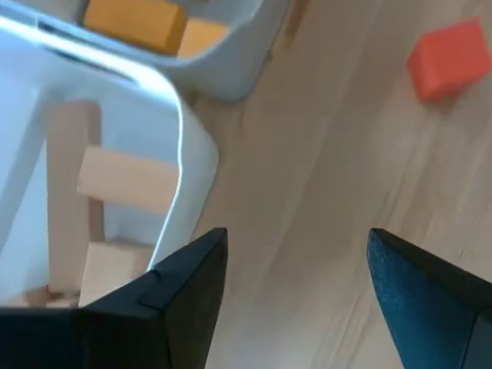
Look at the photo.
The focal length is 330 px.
### Give the end-effector-frame move to the orange-tan block at [144, 22], all three parts. Report lengths in centimeters. Round it.
Should be 9 centimeters to the left, 8 centimeters up and 14 centimeters forward.

### gripper to the white bin at [9, 76]: go left or go right?
Left, as far as I can tell.

### How far in the gripper's pointing direction does the white bin at [9, 76] lie beyond the fingertips? Report lengths in centimeters. Round it.
11 centimeters forward.

### Robot, how far up or down in your own frame do you need to shift to line up with the white bin at [9, 76]? Report lengths in centimeters. Round it.
Looks like 5 centimeters up.

